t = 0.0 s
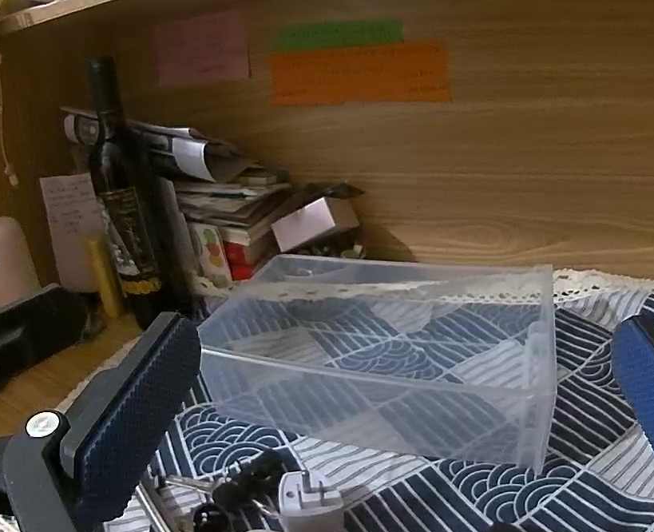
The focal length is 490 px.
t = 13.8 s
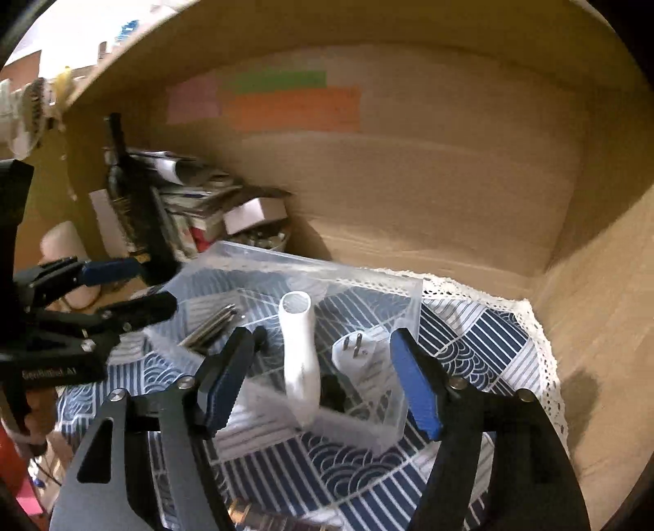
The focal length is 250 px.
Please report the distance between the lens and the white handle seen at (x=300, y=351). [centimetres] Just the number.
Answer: 23.3
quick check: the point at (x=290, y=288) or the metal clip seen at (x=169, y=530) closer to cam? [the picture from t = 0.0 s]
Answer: metal clip seen at (x=169, y=530)
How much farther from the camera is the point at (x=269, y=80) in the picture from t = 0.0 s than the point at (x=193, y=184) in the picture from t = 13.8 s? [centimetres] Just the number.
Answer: 20.6
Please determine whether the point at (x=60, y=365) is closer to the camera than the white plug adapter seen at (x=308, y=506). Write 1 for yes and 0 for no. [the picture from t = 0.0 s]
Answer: 0
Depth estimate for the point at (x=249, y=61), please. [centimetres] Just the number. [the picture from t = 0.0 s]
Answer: 54.6
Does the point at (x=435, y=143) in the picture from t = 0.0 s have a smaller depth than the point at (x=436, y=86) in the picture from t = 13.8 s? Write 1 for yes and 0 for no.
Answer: 0
